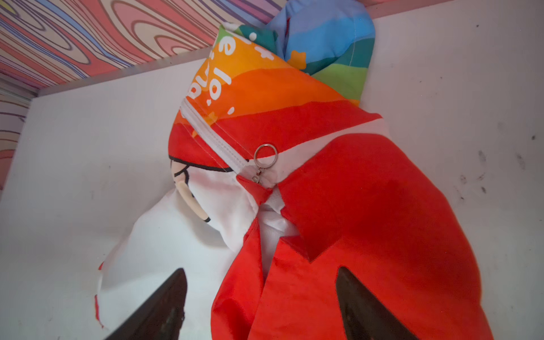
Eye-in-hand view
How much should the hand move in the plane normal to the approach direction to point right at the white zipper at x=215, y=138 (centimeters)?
It's 5.3 centimeters left and 2.7 centimeters up.

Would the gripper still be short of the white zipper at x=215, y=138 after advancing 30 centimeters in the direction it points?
no

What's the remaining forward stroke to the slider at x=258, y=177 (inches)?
The slider at x=258, y=177 is 3.5 inches ahead.

